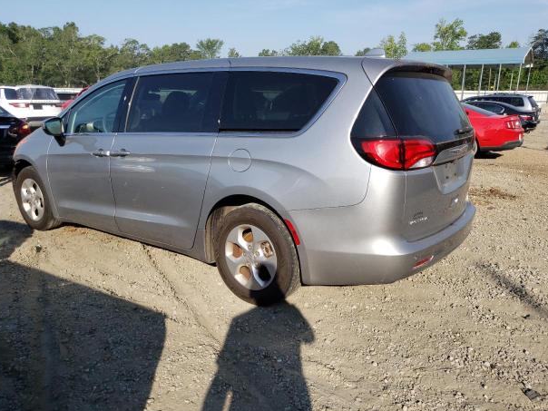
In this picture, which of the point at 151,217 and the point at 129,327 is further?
the point at 151,217

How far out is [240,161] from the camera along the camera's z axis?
11.4 ft

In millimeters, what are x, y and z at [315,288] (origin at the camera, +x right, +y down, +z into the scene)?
(352, 710, 3976)

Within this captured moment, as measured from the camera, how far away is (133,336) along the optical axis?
3.21 metres

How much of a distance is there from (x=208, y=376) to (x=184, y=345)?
394 millimetres

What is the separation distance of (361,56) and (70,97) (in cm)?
2493

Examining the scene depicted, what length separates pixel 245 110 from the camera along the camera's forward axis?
3.61 meters

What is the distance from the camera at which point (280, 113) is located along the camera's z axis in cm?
341

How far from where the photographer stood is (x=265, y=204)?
345 centimetres

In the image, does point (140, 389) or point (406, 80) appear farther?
point (406, 80)

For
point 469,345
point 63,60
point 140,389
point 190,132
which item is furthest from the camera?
point 63,60

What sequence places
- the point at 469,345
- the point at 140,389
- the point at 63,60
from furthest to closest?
the point at 63,60, the point at 469,345, the point at 140,389

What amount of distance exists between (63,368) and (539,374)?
2.88 metres

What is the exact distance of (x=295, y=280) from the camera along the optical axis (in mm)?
3400

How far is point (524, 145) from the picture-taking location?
15.2 metres

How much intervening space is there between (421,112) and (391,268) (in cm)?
111

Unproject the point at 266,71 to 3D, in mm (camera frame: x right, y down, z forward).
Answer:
(-59, -1037, 3593)

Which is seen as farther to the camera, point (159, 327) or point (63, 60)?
point (63, 60)

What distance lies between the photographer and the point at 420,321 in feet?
11.4

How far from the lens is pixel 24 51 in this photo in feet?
165

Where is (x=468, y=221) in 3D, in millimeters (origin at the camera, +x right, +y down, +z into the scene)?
(1583, 132, 3784)

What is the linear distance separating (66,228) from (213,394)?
3.71 m

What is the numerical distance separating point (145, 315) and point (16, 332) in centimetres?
85
